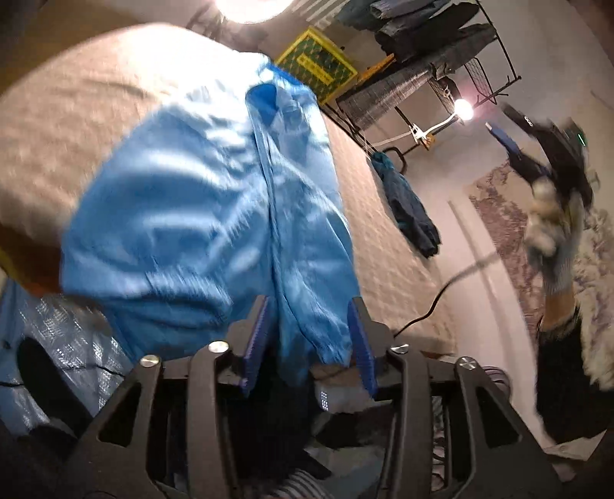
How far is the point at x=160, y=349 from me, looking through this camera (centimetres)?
11.8 centimetres
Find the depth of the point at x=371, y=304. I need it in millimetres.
327 millimetres
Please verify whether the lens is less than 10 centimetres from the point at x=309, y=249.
No
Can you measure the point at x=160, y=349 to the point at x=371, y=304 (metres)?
0.281 metres
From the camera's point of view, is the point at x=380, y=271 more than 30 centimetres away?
Yes
